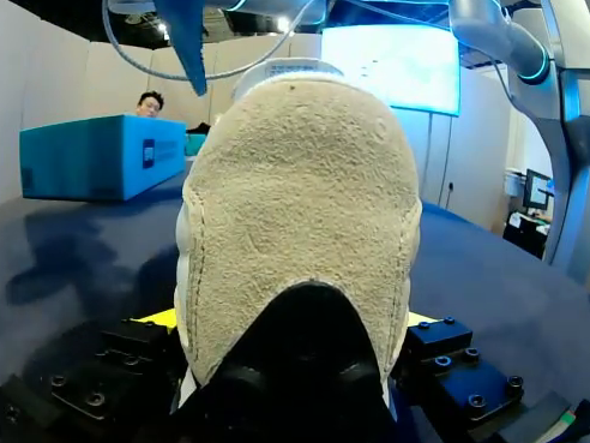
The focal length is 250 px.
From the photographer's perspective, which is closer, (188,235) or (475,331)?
(188,235)

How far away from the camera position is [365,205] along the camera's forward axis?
69 mm

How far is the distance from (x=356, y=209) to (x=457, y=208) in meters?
2.748

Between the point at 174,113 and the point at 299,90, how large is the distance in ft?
9.032

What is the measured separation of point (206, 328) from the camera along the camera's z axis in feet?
0.212

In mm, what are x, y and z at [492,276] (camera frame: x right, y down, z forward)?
(222, 65, 217)

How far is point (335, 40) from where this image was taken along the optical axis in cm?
156.1

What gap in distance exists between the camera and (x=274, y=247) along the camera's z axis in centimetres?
6.6

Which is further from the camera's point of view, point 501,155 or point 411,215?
point 501,155

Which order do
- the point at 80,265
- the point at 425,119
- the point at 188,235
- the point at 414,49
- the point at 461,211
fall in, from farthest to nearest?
the point at 461,211 → the point at 425,119 → the point at 414,49 → the point at 80,265 → the point at 188,235

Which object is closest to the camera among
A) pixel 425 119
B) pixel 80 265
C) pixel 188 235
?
pixel 188 235

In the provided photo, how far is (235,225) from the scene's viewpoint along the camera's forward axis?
0.066m

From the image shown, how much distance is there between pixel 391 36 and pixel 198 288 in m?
1.968

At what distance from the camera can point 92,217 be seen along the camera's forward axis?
26.5 centimetres

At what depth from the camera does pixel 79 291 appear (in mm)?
133

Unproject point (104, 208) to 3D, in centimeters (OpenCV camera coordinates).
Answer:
(-28.7, -1.6, 30.5)

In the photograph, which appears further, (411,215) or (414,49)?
(414,49)

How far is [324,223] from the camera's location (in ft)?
0.223

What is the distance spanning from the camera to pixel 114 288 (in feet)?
0.488

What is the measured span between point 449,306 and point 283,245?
177mm

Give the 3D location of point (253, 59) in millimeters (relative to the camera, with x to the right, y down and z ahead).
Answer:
(-388, -1536, 2037)

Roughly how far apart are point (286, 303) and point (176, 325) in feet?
0.146

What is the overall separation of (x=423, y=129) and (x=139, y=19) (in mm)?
5389
